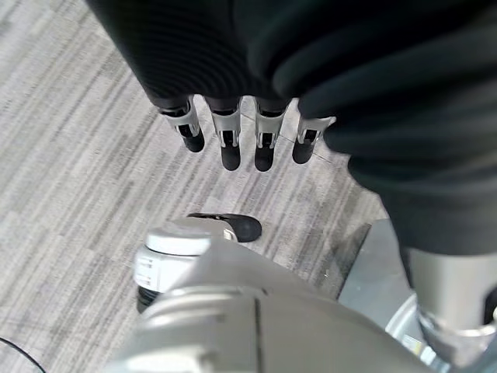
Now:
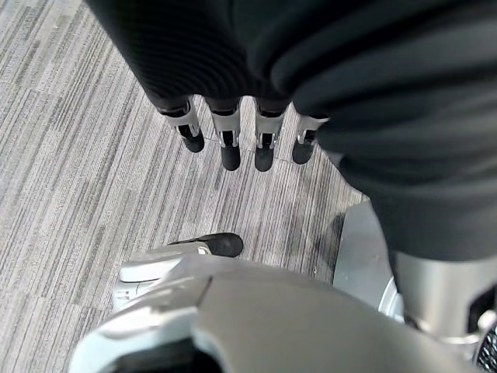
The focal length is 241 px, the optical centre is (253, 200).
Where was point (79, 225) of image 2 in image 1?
[110, 175]
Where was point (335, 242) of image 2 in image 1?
[353, 251]
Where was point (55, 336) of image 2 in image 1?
[64, 275]
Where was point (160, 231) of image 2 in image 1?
[184, 199]
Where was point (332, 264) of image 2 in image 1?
[345, 272]
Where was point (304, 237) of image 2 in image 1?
[324, 239]
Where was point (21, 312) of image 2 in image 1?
[37, 245]
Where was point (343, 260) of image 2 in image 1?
[358, 271]
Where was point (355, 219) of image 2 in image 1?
[381, 233]
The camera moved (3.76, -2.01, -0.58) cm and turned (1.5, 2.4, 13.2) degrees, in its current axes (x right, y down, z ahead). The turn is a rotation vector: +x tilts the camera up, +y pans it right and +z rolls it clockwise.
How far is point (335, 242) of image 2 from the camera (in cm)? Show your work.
Same point in image 1: (353, 251)
Lens distortion: small
Corrected for the turn = (353, 251) rotated by (-1.5, -2.4, -13.2) degrees = (351, 234)
Disparity in x = 351 - 335 = 16 px
Pixels from centre = 351 - 253 = 98 px
Depth = (focal length × move right - pixels from centre × move ahead) / disparity = (241 × 3.76 - 98 × (-0.58)) / 16 = (906.16 - (-56.84)) / 16 = 963 / 16 = 60.2 cm
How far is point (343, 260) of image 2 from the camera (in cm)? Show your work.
Same point in image 1: (358, 271)
Lens distortion: small
Corrected for the turn = (358, 271) rotated by (-1.5, -2.4, -13.2) degrees = (361, 252)
Disparity in x = 361 - 343 = 18 px
Pixels from centre = 361 - 253 = 108 px
Depth = (focal length × move right - pixels from centre × move ahead) / disparity = (241 × 3.76 - 108 × (-0.58)) / 18 = (906.16 - (-62.64)) / 18 = 968.8 / 18 = 53.8 cm
